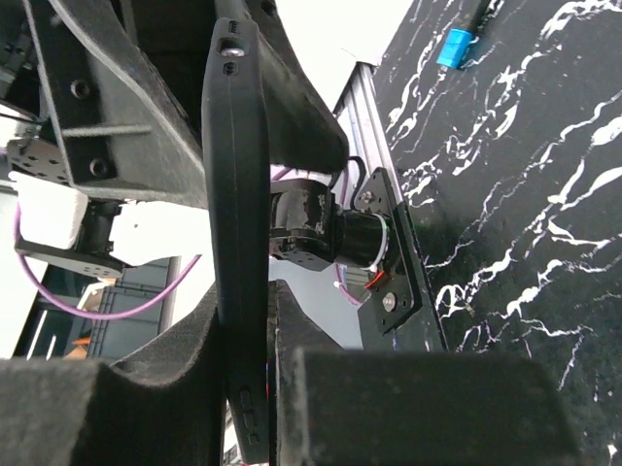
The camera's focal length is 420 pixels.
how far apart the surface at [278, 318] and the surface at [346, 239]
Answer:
34.9 cm
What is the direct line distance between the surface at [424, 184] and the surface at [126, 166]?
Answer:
34.3 cm
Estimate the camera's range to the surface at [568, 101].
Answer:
29.9 cm
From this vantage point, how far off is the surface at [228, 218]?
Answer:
8.2 cm
